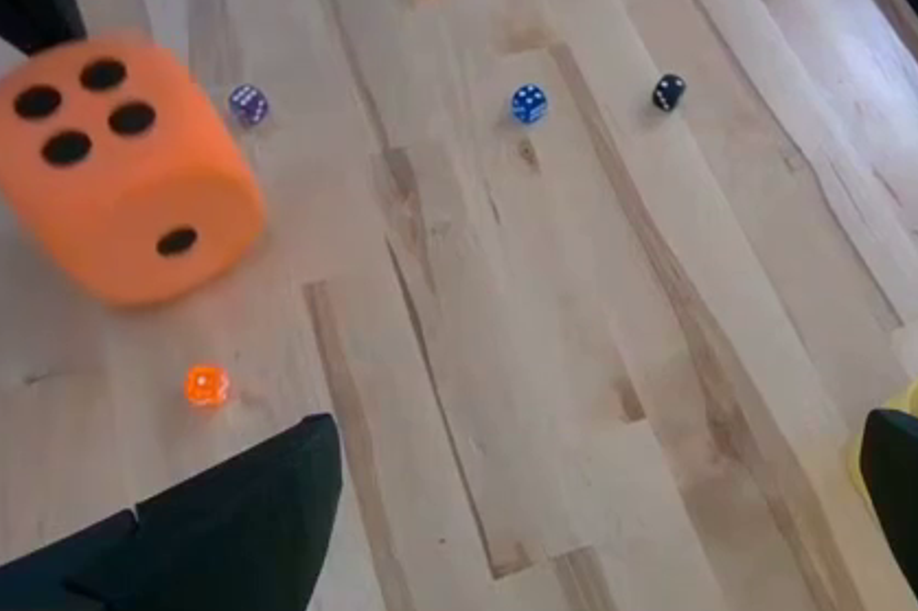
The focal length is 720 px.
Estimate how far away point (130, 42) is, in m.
0.28
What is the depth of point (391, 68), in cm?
39.1
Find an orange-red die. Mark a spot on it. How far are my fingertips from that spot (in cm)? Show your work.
Where the fingertips would meet: pixel (622, 456), depth: about 10.9 cm
Orange-red die: pixel (106, 147), depth: about 25.9 cm
Forward = object depth - fingertip depth = 25.9 - 10.9 = 15.0 cm
Right of the fingertips: about -17.4 cm
Down from the fingertips: about -8.7 cm
Total distance = sqrt(forward^2 + right^2 + down^2) = sqrt(15.0^2 + (-17.4)^2 + (-8.7)^2) = 24.6 cm
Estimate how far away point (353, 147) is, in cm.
36.7
